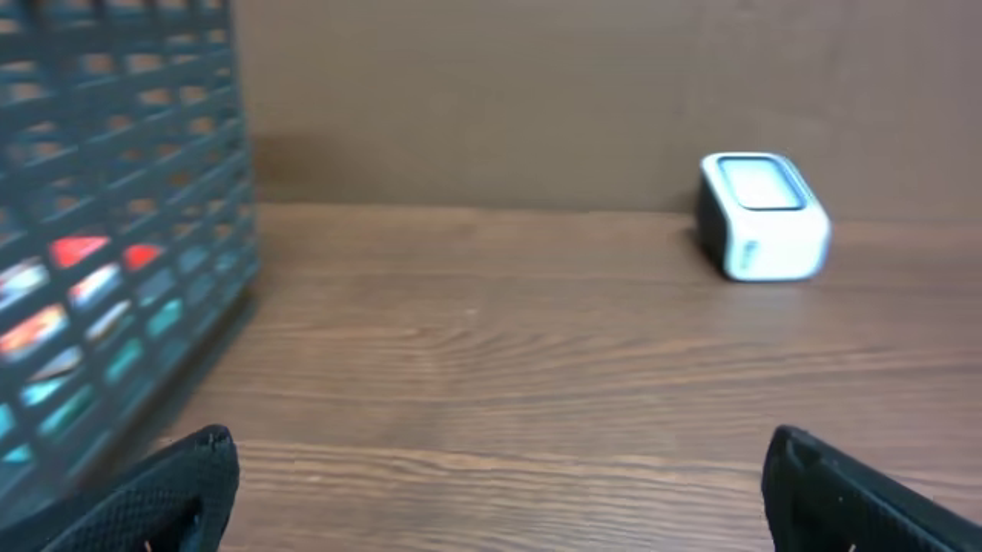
Input: Where's the scanner relative to the claw, left or right?
A: right B: left
Output: A
Input: how far away is the scanner from the camera in this shot
A: 45.2cm B: 22.1cm C: 64.6cm D: 31.6cm
Output: A
